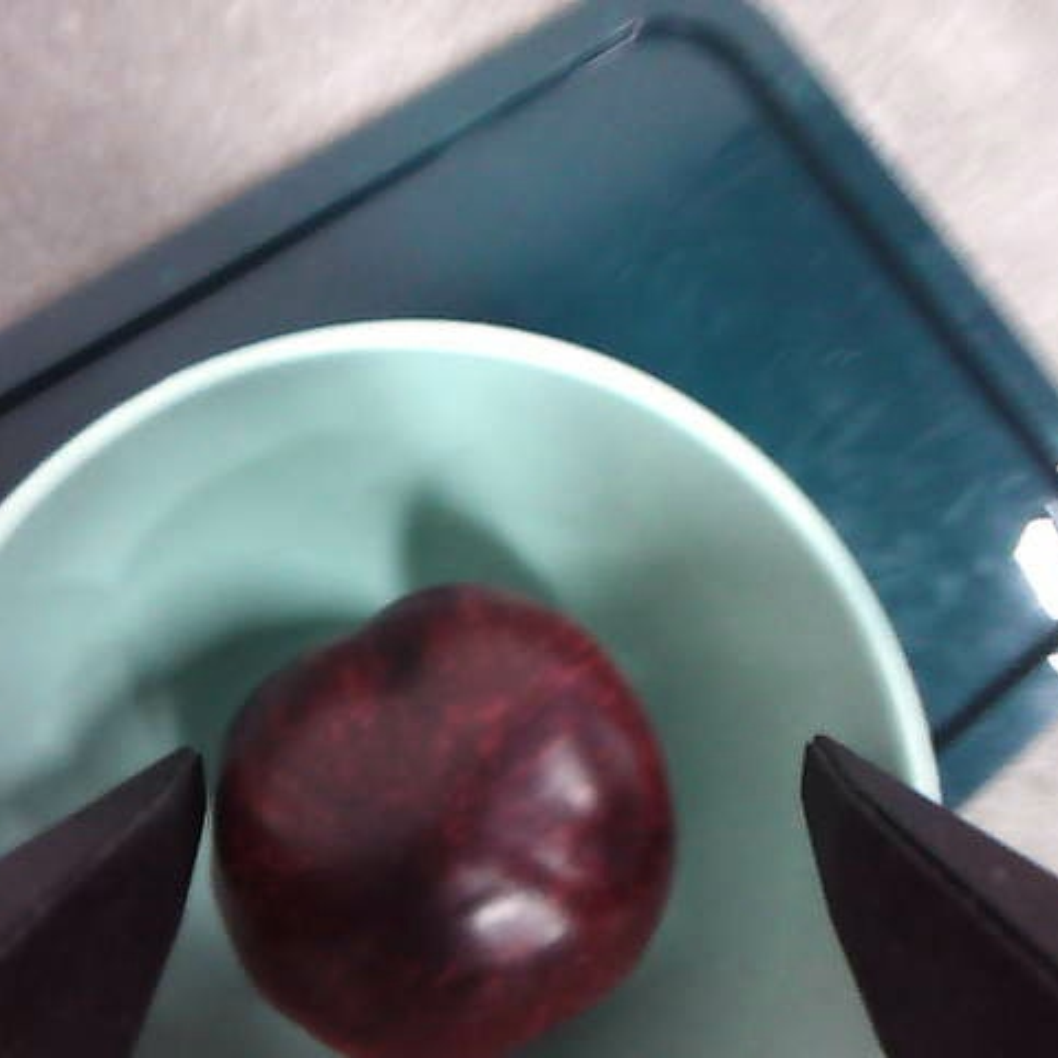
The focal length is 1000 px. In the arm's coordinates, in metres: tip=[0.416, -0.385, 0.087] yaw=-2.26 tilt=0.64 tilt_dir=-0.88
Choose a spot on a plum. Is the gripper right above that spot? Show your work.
Plum: pixel (444, 816)
Going straight down, the gripper lands at: (516, 770)
Gap right in the image ≈ -0.010 m
Gap up in the image ≈ -0.005 m
Image right, in the arm's axes = (cos(yaw), sin(yaw)) = (cos(-2.26), sin(-2.26)) = (-0.636, -0.772)
Image up, in the arm's axes = (-sin(yaw), cos(yaw)) = (0.772, -0.636)
Move = gap right * image right + gap up * image up = -0.010 * (-0.636, -0.772) + (-0.005) * (0.772, -0.636) = (0.003, 0.011) m
New position = tip + move = (0.416, -0.385) + (0.003, 0.011) = (0.419, -0.374) m
Distance to move = sqrt(0.003^2 + 0.011^2) = 0.011 m
Lined up (within 0.02 m)? 0.011 < 0.02, so yes
